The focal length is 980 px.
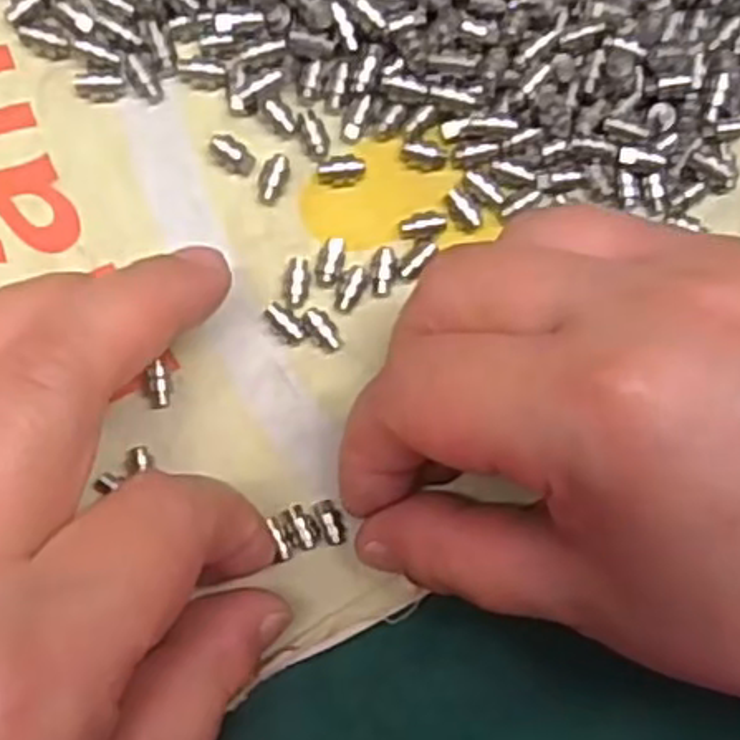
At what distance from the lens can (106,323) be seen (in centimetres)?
16.5

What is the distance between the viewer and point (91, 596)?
149 mm

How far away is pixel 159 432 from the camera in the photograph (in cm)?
21.3

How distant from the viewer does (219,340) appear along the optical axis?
8.54 inches

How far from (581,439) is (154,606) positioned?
73 mm

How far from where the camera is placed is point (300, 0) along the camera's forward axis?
0.22 metres

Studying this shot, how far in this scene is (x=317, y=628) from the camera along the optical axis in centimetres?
21.0

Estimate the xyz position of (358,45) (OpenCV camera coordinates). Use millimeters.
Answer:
(-3, -67, 221)

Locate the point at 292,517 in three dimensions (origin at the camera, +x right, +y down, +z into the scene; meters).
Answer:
(-0.017, 0.033, 0.212)

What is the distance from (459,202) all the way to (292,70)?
0.04 meters

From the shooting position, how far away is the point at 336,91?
0.734ft

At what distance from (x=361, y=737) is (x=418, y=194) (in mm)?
122

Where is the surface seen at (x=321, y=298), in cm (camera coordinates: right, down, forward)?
(-1.1, -1.4, 22.0)

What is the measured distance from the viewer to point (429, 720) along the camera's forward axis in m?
0.21

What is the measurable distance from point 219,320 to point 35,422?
0.07 m

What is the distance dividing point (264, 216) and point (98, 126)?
0.04 m

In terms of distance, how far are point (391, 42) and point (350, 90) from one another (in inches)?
0.50

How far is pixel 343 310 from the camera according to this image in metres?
0.22
